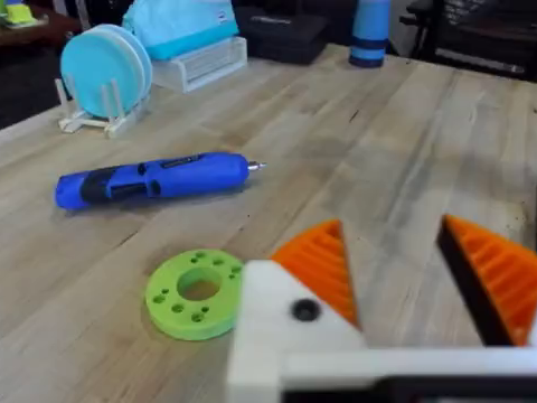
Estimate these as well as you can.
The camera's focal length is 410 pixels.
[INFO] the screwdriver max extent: 23 cm.
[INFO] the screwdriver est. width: 4 cm.
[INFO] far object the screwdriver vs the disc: The screwdriver.
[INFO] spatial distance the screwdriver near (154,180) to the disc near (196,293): 15 cm.
